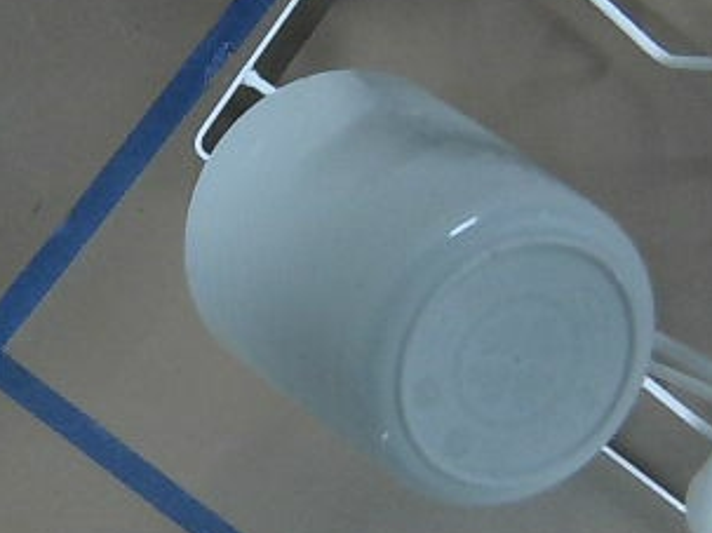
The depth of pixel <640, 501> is 36 centimetres.
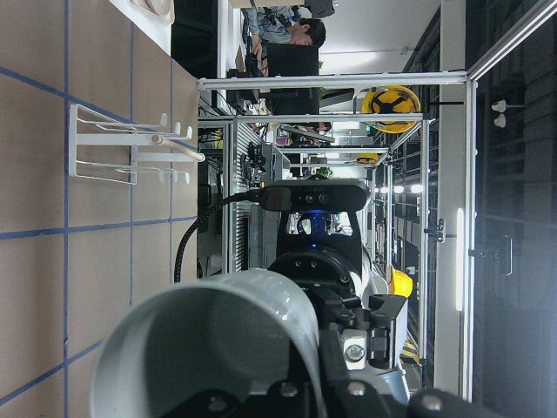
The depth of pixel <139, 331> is 17 centimetres.
